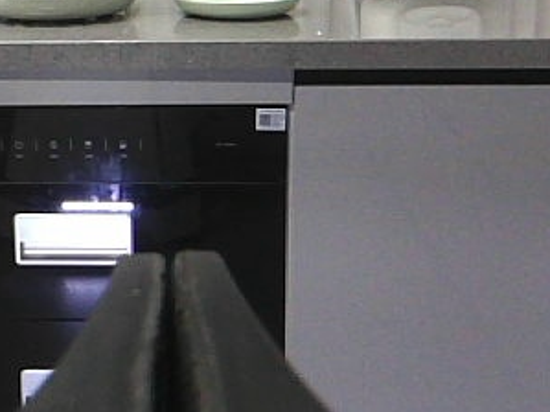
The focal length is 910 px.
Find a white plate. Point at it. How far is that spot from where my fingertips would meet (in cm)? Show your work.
Where the fingertips would meet: pixel (172, 321), depth ≈ 12.0 cm
White plate: pixel (267, 6), depth ≈ 131.6 cm
Ahead = object depth − fingertip depth = 131.6 − 12.0 = 119.6 cm
Right of the fingertips ≈ 13.7 cm
Down from the fingertips ≈ -15.5 cm
Distance = √(ahead² + right² + down²) = √(119.6² + 13.7² + (-15.5)²) = 121.4 cm
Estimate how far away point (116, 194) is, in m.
1.251
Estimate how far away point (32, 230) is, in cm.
126.9
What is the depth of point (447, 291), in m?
1.262
